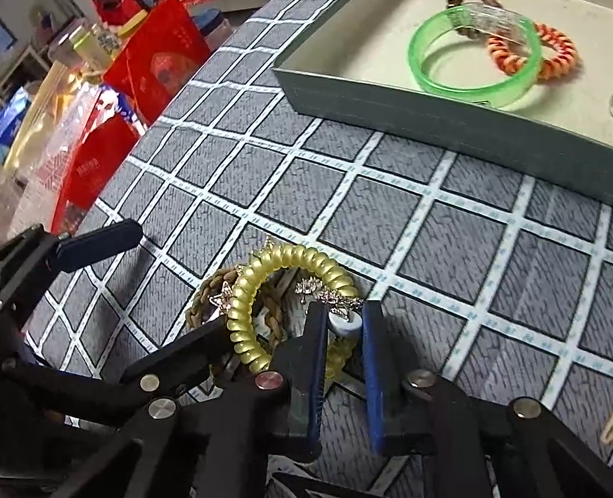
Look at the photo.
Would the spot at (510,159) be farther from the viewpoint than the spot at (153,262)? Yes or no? no
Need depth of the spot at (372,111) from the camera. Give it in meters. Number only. 0.15
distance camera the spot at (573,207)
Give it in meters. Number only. 0.11
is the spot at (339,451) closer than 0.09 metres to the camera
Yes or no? no
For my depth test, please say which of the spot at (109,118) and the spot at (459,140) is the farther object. spot at (109,118)
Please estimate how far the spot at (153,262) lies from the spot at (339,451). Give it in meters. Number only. 0.14
